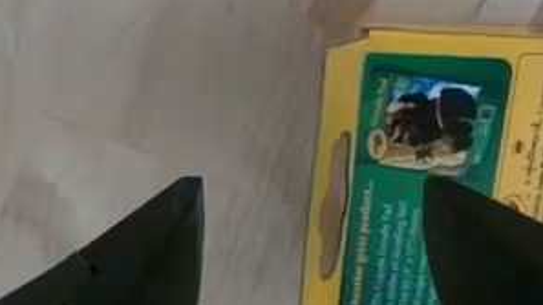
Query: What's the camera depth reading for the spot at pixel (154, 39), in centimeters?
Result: ~13.2 cm
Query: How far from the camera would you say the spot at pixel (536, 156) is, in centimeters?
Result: ~13.2 cm
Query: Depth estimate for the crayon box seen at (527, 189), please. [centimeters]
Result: ~13.5 cm
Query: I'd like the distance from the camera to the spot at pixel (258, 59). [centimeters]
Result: ~13.4 cm
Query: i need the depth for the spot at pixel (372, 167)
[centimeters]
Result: ~13.1 cm
